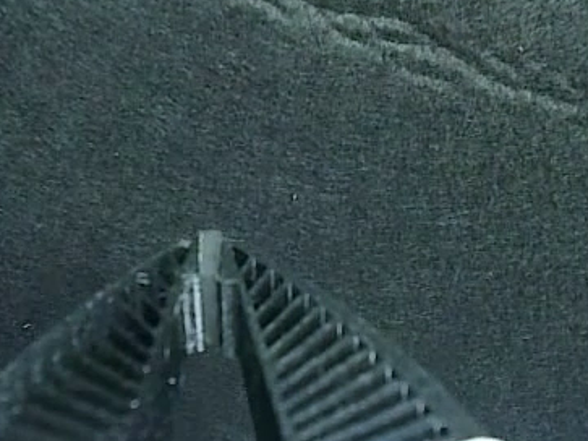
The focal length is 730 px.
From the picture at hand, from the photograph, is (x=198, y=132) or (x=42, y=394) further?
(x=198, y=132)

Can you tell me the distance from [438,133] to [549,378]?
0.09 m

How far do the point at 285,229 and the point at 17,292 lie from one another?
79 millimetres

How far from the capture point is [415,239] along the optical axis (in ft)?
0.72

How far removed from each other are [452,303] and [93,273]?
4.22 inches

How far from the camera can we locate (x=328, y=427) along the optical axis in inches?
3.59

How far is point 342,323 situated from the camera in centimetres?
10.9

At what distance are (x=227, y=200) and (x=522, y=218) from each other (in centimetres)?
8.8

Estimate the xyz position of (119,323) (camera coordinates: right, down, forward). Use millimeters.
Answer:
(-26, 15, 109)

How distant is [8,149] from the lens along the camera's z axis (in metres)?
0.20

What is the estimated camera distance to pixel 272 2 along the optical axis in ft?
0.63

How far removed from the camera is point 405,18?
0.20 metres

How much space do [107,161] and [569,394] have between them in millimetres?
162

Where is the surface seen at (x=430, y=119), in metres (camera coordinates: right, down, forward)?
(0.039, -0.029, 0.208)

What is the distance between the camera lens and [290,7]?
19.4 cm

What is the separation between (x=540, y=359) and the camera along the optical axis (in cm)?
23.9

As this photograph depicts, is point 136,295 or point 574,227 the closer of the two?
point 136,295

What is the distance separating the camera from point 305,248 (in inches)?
8.54

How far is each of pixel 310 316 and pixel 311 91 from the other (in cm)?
10.3

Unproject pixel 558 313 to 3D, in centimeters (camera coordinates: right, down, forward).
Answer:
(8.2, 2.9, 23.4)

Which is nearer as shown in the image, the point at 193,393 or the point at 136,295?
the point at 136,295
